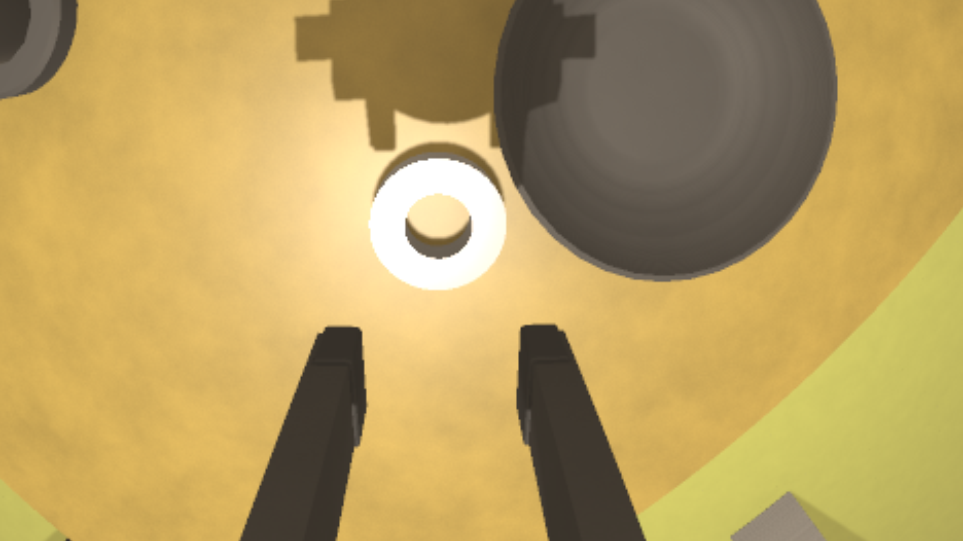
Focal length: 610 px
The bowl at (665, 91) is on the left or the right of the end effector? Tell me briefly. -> The answer is right.
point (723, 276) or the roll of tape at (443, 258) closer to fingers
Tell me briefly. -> Should be the roll of tape.
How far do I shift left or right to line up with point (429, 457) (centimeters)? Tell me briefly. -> Close to 0.5 centimeters left.
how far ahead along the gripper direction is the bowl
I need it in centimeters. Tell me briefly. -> Roughly 15.7 centimeters ahead of the tips.
